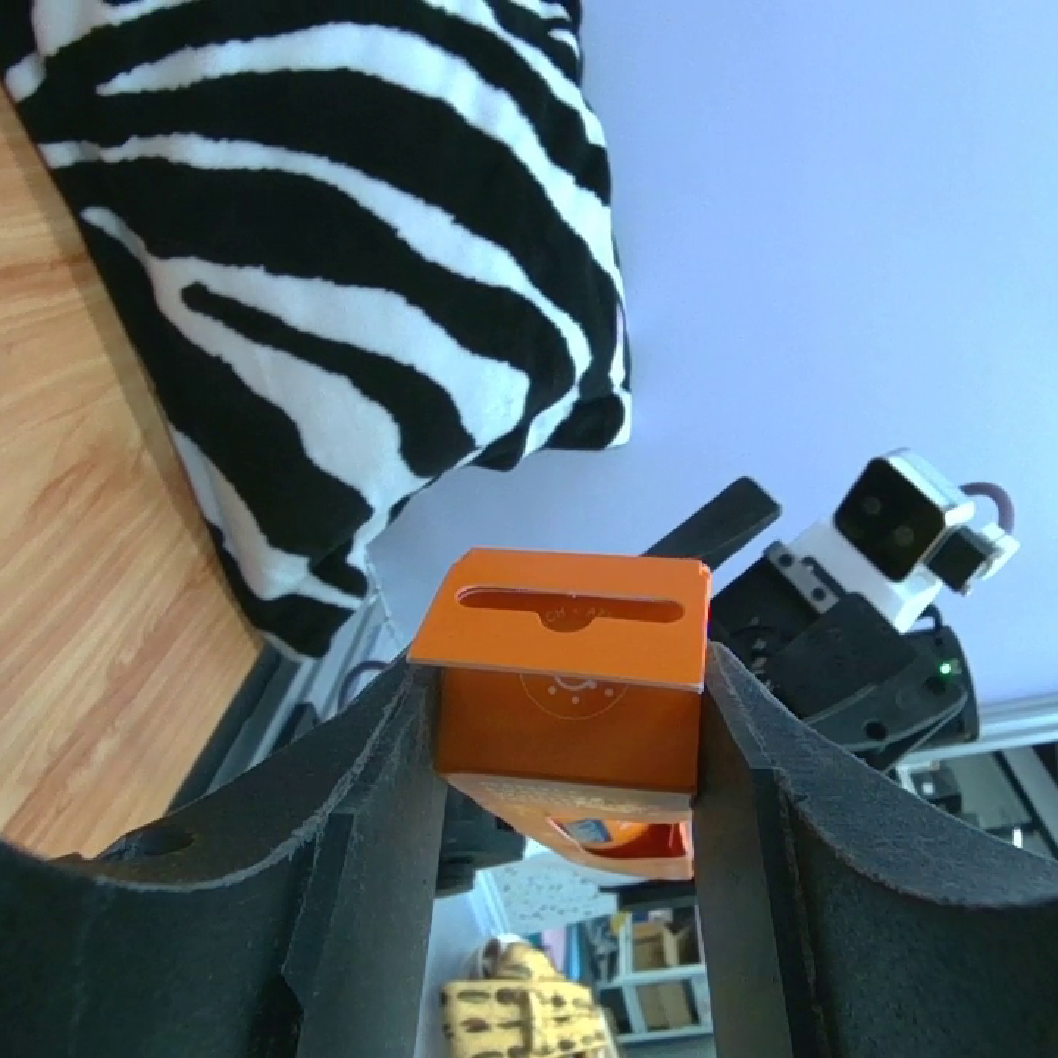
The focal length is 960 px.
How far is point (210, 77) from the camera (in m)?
0.452
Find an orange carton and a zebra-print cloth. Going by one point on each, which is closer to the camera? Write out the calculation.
Orange carton: pixel (565, 634), depth ≈ 13.0 cm
Zebra-print cloth: pixel (329, 156), depth ≈ 48.5 cm
Depths: 13.0 < 48.5
Answer: orange carton
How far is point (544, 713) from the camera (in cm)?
12.5
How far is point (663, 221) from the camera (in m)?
0.708
